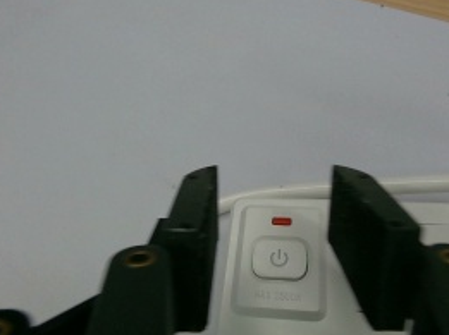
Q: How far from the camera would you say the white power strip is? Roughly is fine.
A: approximately 11 centimetres
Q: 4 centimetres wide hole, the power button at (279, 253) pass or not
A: yes
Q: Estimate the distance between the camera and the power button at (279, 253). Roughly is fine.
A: approximately 12 centimetres
